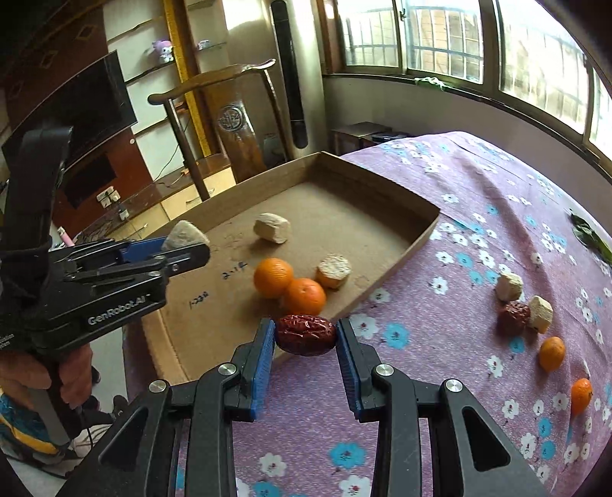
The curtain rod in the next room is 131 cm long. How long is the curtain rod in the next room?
The curtain rod in the next room is 131 cm long.
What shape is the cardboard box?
Rectangular
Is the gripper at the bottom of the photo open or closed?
The gripper is partly open, with its two fingers apart around a dark red fruit.
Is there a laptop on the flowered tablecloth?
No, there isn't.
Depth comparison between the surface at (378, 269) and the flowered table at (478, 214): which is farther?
The flowered table at (478, 214), it's more distant.
